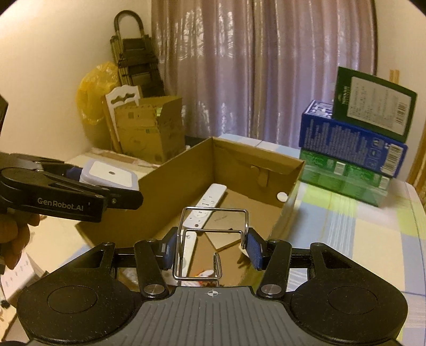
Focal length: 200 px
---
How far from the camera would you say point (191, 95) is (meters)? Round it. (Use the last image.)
1.7 m.
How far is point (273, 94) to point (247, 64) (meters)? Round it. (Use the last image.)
0.3 m.
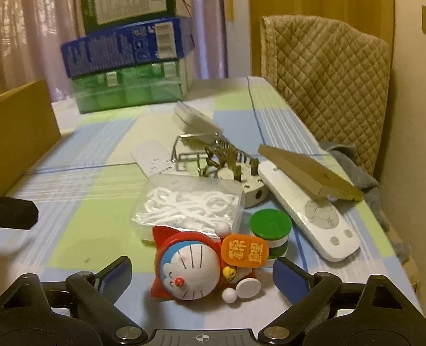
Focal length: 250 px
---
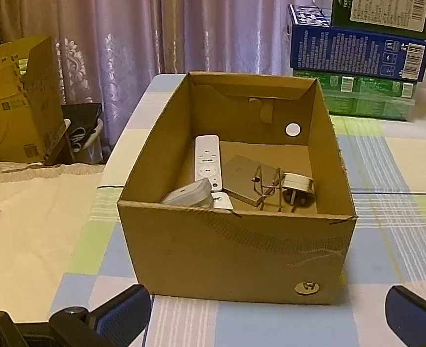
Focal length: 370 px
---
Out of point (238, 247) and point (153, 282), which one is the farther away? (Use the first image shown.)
Point (238, 247).
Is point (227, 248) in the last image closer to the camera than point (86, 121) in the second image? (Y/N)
Y.
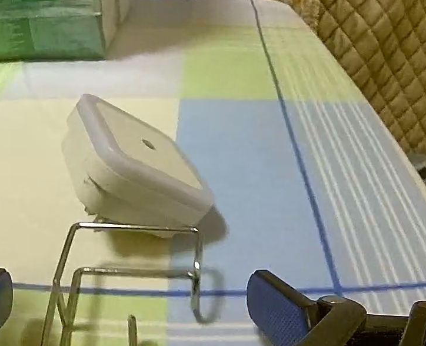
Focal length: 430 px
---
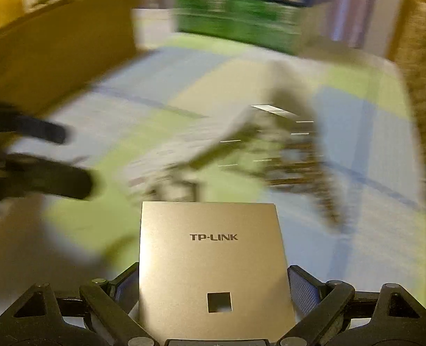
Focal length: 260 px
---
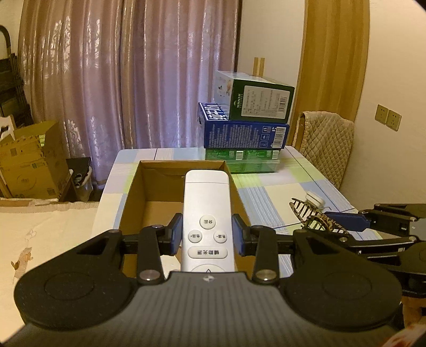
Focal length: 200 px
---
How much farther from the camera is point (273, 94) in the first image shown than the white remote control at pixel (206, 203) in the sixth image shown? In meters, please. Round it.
1.2 m.
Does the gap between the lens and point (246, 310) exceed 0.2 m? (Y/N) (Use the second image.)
N.
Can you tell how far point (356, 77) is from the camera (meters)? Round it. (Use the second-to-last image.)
0.4 m.
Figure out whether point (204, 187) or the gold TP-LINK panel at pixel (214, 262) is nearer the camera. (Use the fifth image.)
The gold TP-LINK panel at pixel (214, 262).
